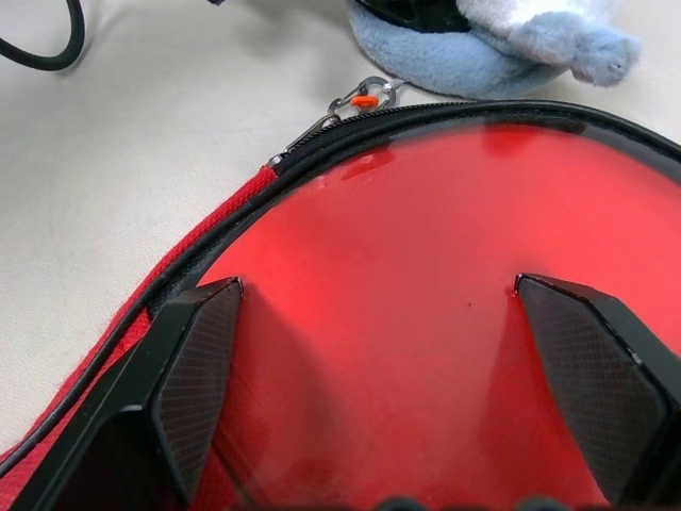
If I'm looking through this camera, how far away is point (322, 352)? Point (322, 352) lies at roughly 9.9 cm from the camera.
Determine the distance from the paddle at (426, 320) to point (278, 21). The real-world distance between the paddle at (426, 320) and point (278, 21) is approximately 13.9 cm.
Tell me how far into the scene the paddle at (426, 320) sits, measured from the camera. Measured from the camera, the paddle at (426, 320) is 10.1 cm away.
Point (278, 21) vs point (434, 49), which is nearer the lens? Between point (278, 21) and point (434, 49), the one that comes first in depth is point (434, 49).
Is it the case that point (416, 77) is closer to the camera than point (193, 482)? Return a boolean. false
